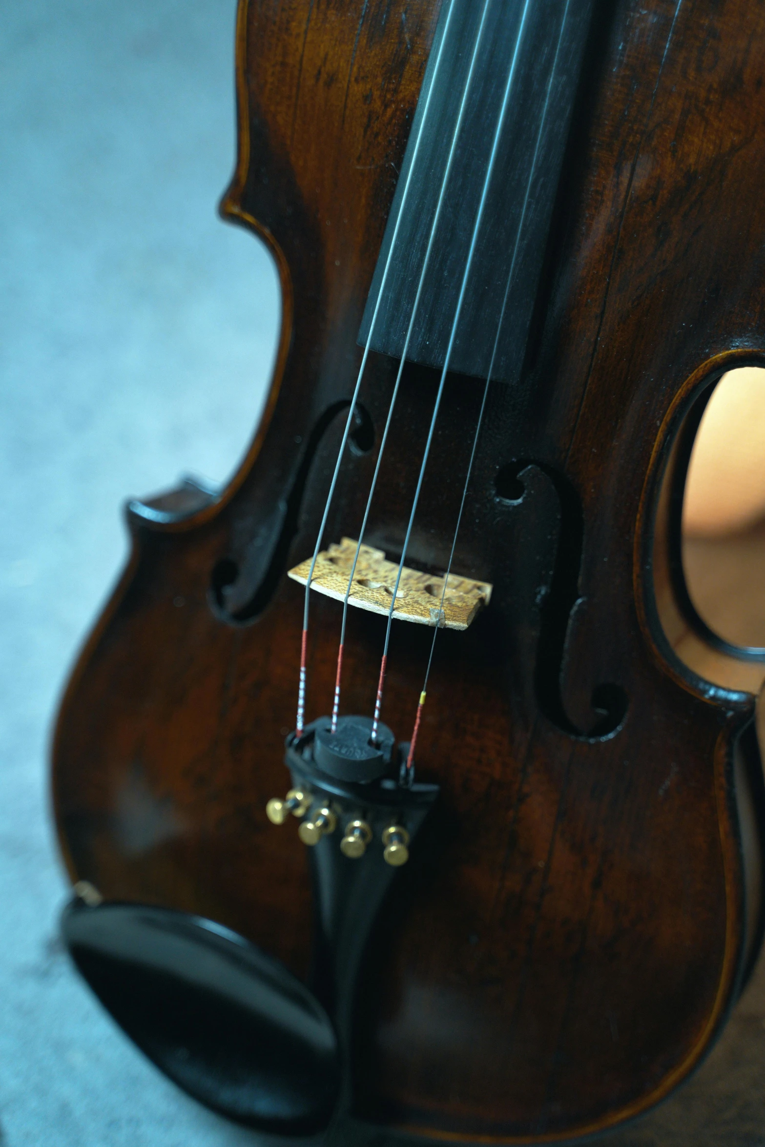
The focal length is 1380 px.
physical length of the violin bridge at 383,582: 4.1 centimetres.
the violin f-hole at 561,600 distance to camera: 29.5 centimetres.
